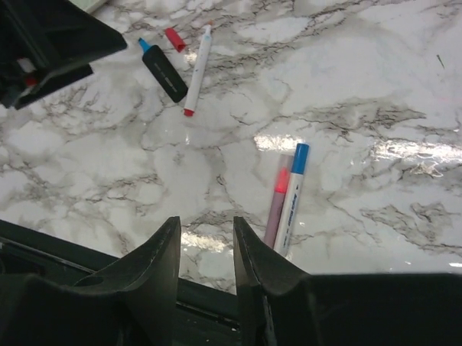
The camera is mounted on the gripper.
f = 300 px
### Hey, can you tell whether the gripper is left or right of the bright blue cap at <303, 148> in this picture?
left

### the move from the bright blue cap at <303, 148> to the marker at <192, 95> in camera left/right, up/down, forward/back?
11 centimeters left, 7 centimeters up, 5 centimeters forward

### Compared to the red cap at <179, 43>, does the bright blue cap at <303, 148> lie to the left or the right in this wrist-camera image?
right

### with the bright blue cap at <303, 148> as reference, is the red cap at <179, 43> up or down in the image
up

